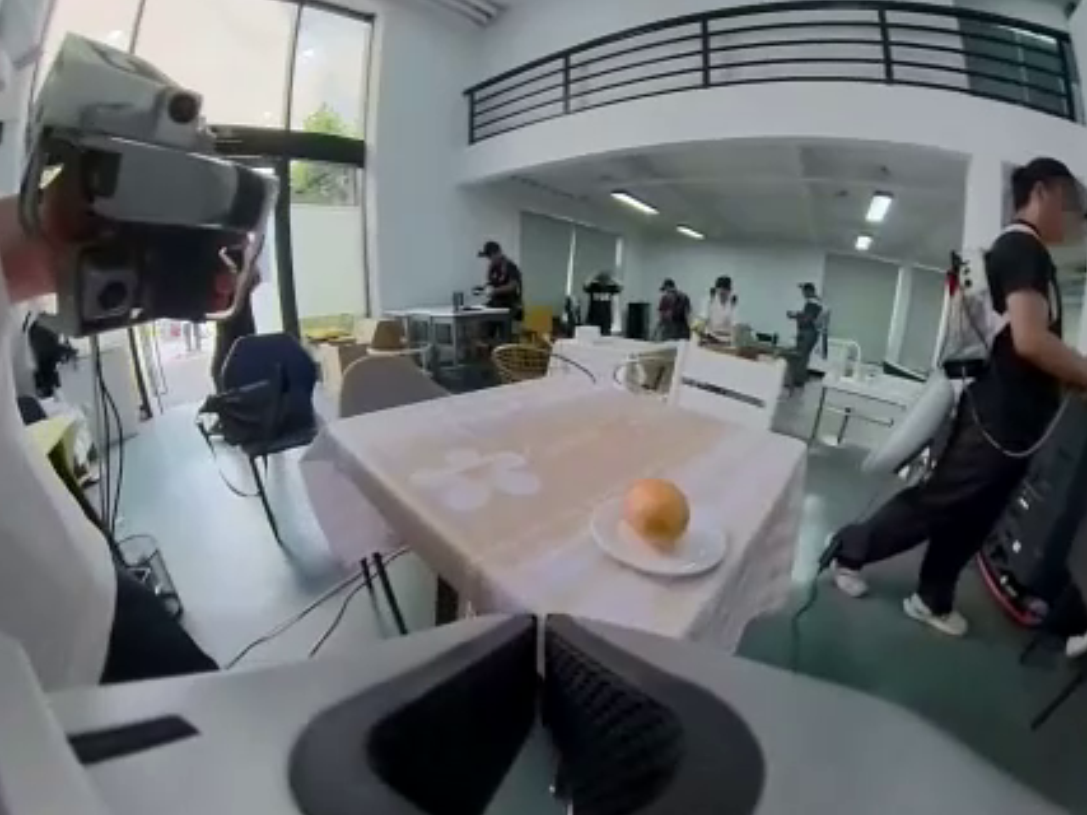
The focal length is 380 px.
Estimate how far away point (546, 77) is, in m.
3.412
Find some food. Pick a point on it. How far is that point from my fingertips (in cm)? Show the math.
Where the fingertips would meet: at (528, 614), depth: about 10.7 cm
Food: at (658, 510), depth: about 37.9 cm
Forward = object depth - fingertip depth = 37.9 - 10.7 = 27.2 cm
Right of the fingertips: about 11.5 cm
Down from the fingertips: about 2.6 cm
Straight-line distance = sqrt(forward^2 + right^2 + down^2) = sqrt(27.2^2 + 11.5^2 + 2.6^2) = 29.6 cm
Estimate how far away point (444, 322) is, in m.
3.599
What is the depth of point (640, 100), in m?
2.896
